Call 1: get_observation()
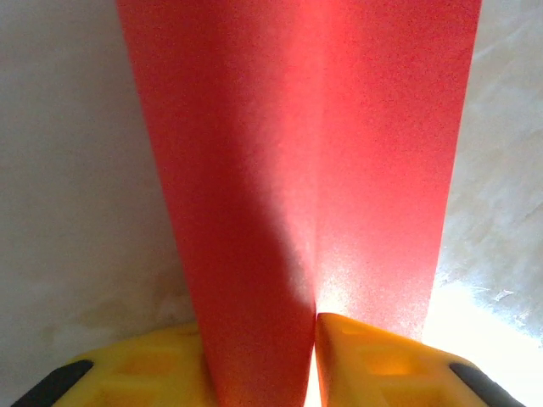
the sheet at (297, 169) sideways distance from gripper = 0.2 inches right
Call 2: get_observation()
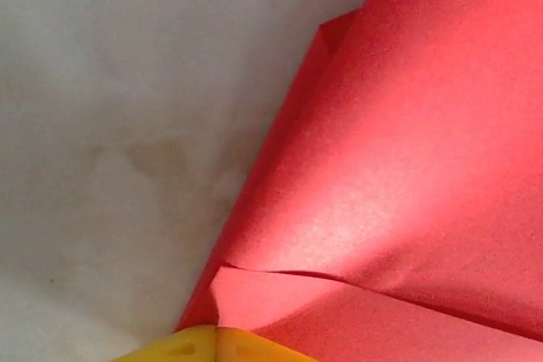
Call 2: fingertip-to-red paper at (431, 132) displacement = 1.5 inches right, 1.7 inches up, 0.3 inches forward
